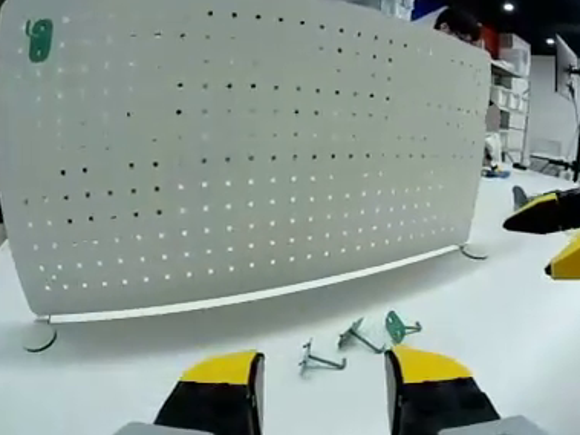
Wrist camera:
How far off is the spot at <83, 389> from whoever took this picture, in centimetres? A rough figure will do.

Close to 23 centimetres.

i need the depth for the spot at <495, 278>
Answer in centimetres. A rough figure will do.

Maybe 44 centimetres.

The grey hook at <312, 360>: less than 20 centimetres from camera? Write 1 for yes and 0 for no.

0

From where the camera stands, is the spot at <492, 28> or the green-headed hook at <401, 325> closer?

Should be the green-headed hook at <401, 325>.

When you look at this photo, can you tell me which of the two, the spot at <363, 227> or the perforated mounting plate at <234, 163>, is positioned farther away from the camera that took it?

I'd go with the spot at <363, 227>.

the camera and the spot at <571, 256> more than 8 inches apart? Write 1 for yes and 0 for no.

0

